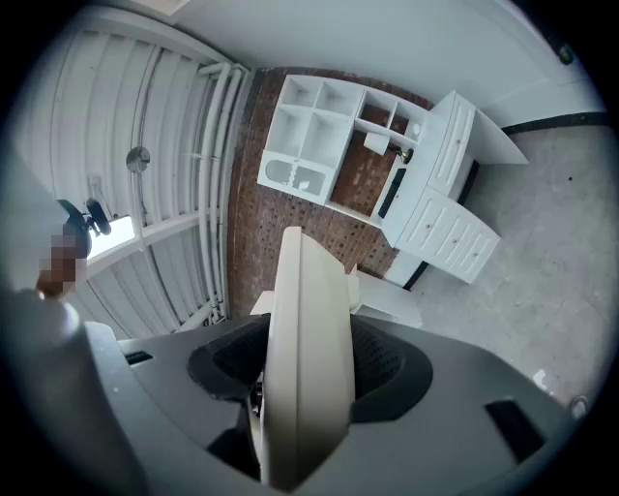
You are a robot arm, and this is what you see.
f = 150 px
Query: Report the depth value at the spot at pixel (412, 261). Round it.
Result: Approximately 1.41 metres.
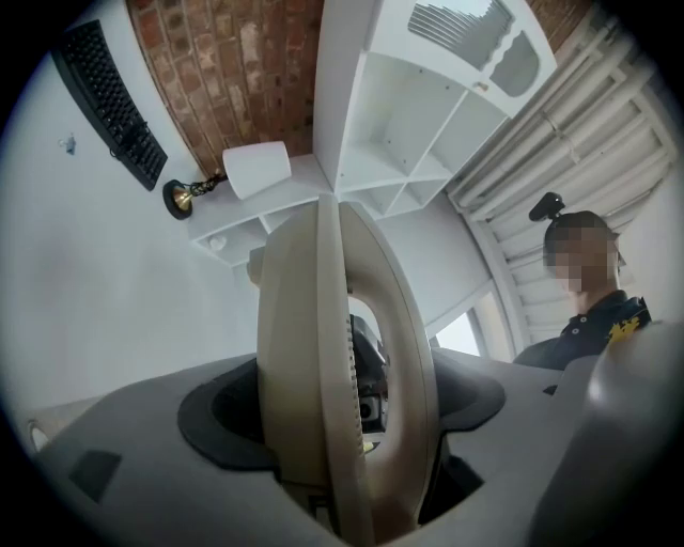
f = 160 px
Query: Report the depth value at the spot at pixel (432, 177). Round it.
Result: Approximately 0.64 metres.
